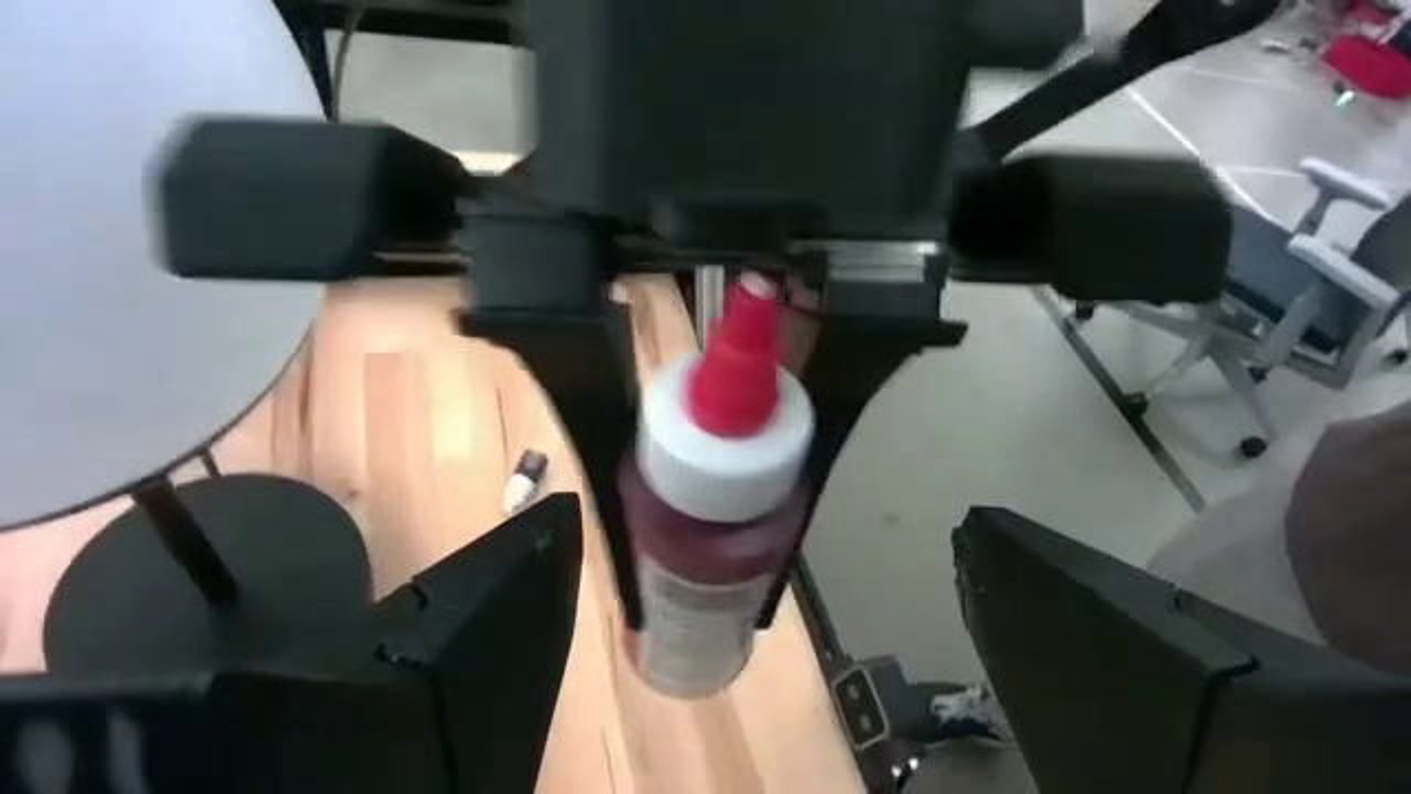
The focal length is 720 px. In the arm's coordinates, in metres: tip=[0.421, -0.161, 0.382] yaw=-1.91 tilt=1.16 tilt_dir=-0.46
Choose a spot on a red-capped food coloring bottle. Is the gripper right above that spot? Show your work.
Red-capped food coloring bottle: at (713, 488)
Where the gripper would land: (736, 600)
Gap right in the image ≈ -0.011 m
Gap up in the image ≈ 0.006 m
Image right, in the arm's axes = (cos(yaw), sin(yaw)) = (cos(-1.91), sin(-1.91)) = (-0.333, -0.943)
Image up, in the arm's axes = (-sin(yaw), cos(yaw)) = (0.943, -0.333)
Move = gap right × image right + gap up × image up = -0.011 × (-0.333, -0.943) + 0.006 × (0.943, -0.333) = (0.009, 0.008) m
New position = tip + move = (0.421, -0.161) + (0.009, 0.008) = (0.430, -0.153) m
Distance to move = √(0.009² + 0.008²) = 0.012 m
Lined up (within 0.02 m)? 0.012 < 0.02, so yes
